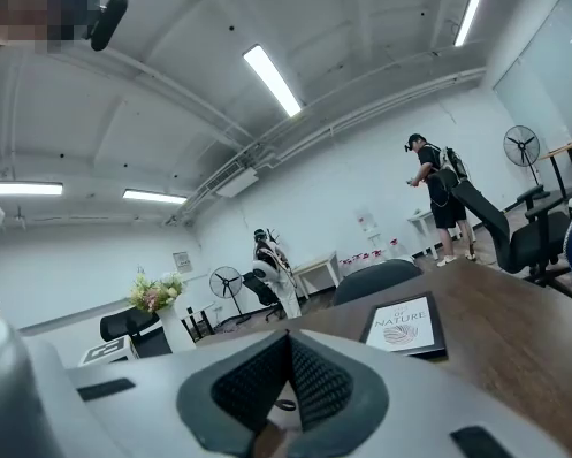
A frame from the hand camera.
Input: Tell me how far into the scene pixel column 195, row 224 sits, measured from the camera. (in meters)
Output: 4.64 m.
Input: Straight-line distance, pixel column 436, row 130 to pixel column 195, row 224? (in meters)
Output: 6.04 m.
Input: quick check: pixel column 325, row 312 or pixel column 436, row 130 closer to cam?
Output: Pixel column 325, row 312.
Input: Camera-wise, pixel column 352, row 337 or pixel column 170, row 231, which is closer?
Output: Pixel column 352, row 337.
Input: Less than 1 m between the lens and pixel column 264, row 128? Yes or no?
Output: No.
Input: What's the distance to pixel column 223, row 326 from the camera position? (in meters)
Output: 3.65 m.
